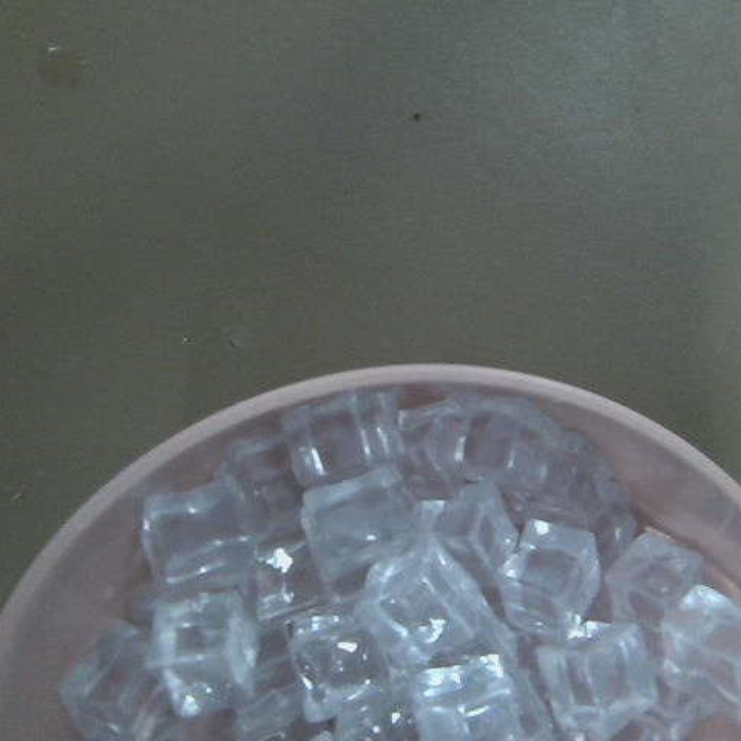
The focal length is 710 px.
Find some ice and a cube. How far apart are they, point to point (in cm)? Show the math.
Ice: at (724, 647), depth: about 18.2 cm
Cube: at (345, 436), depth: about 18.8 cm
Offset across the image: about 11.1 cm
Depth offset = 18.8 - 18.2 = 0.6 cm
Straight-line distance = sqrt(offset across the image^2 + depth offset^2) = sqrt(11.1^2 + 0.6^2) = 11.1 cm
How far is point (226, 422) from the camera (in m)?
0.146
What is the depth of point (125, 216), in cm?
23.2
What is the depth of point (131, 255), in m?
0.234
